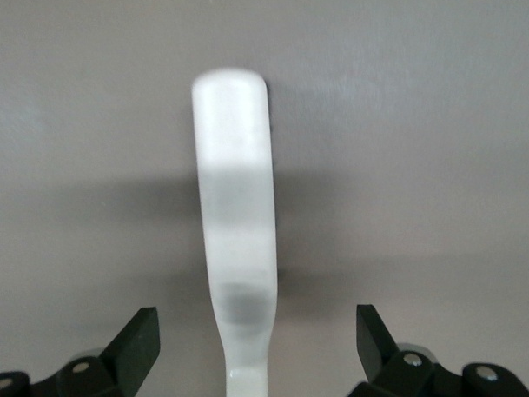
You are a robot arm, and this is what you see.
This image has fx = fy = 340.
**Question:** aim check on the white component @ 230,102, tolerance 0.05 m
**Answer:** no

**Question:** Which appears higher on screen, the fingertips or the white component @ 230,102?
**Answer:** the white component @ 230,102

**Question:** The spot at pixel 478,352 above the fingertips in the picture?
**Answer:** no

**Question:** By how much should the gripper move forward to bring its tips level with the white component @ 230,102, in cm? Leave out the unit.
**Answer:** 1.4

